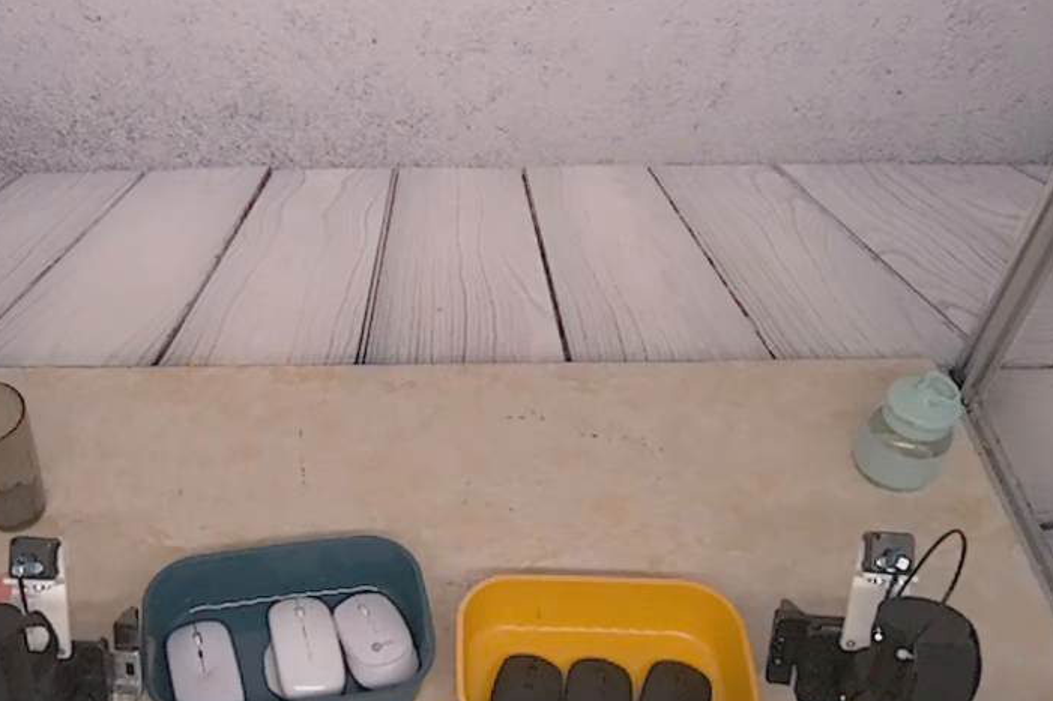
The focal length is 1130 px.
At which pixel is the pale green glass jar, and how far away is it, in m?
(899, 448), 1.091 m
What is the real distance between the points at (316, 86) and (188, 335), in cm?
33.2
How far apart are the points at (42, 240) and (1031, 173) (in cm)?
96.9
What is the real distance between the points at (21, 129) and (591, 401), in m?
0.637
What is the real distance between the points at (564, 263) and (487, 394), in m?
0.164
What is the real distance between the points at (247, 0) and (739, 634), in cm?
67.8
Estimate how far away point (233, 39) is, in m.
0.992
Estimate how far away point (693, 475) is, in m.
1.164
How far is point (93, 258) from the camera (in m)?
1.163
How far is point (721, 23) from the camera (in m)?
0.979
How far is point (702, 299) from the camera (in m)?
1.206
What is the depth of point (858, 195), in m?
1.112
